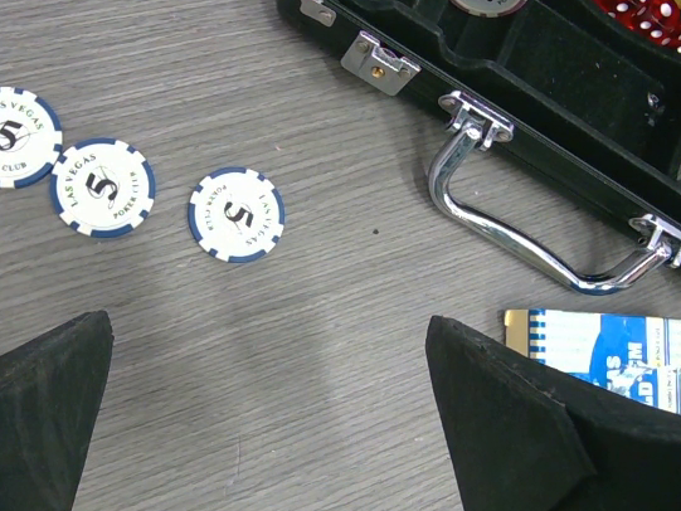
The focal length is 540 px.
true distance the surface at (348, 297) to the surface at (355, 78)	3.9 inches
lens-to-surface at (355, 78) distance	9.9 inches
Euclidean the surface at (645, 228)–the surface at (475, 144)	3.5 inches
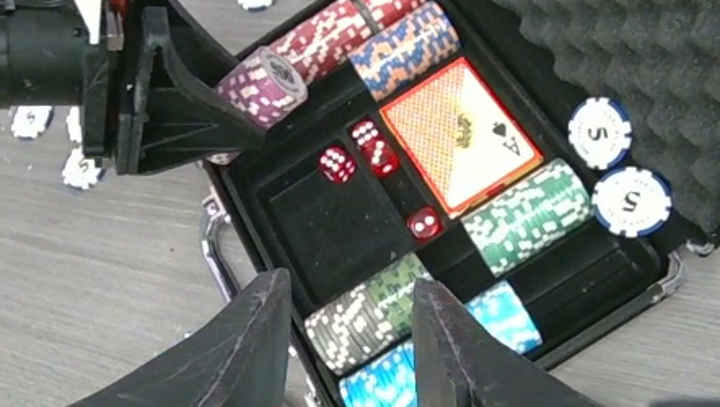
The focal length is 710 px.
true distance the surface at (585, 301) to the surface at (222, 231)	9.8 inches
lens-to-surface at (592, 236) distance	15.7 inches
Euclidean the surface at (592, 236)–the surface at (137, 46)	10.3 inches
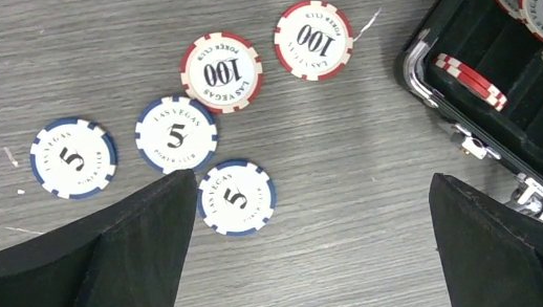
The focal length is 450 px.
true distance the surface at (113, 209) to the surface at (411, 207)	6.9 inches
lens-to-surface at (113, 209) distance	4.5 inches
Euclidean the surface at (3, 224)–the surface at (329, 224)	6.5 inches
